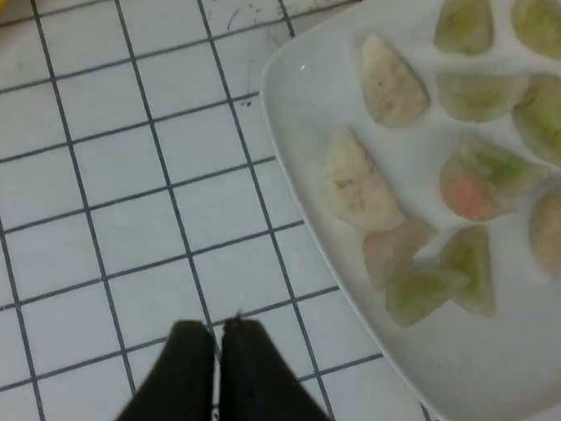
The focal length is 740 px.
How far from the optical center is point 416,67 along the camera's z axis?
43.4 cm

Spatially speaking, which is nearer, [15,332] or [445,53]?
[15,332]

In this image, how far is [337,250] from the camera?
15.70 inches

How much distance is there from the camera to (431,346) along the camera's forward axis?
0.397 m

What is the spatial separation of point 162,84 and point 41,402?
0.612 ft

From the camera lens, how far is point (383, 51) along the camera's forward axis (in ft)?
1.378

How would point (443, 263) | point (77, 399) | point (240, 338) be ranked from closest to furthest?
point (240, 338) → point (77, 399) → point (443, 263)

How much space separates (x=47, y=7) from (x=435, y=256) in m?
0.263

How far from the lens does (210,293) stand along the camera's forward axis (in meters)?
0.396

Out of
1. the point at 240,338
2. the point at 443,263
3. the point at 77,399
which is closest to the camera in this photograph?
the point at 240,338

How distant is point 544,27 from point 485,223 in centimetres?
11.9

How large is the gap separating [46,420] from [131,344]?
0.056 m

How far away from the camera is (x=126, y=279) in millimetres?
391

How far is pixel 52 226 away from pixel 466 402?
234 millimetres

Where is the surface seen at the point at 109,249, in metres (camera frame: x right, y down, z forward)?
(-0.093, 0.021, 0.393)

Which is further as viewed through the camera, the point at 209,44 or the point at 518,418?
the point at 209,44

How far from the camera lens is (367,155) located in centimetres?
39.8

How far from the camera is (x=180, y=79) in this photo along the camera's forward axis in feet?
1.386

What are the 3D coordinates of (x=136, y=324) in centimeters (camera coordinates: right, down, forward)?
(-7.6, 6.1, 38.6)

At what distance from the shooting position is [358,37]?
43.0 centimetres

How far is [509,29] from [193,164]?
203 millimetres

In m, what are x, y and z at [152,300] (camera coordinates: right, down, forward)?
(-0.068, 0.048, 0.390)
